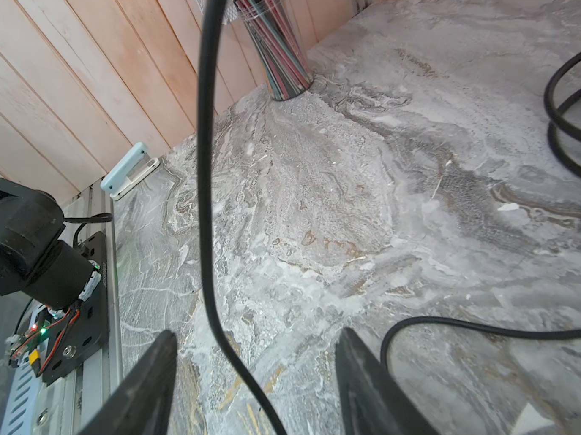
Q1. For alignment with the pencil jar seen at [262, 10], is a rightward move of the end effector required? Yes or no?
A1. yes

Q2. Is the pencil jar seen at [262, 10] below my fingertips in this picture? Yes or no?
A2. No.

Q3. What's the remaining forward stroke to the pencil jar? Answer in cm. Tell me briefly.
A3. Looks like 41.9 cm.

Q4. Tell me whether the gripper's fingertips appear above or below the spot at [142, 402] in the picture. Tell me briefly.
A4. In the picture, the gripper's fingertips are above the spot at [142, 402].

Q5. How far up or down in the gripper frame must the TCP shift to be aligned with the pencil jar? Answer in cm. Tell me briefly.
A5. Offset is 11.1 cm up.

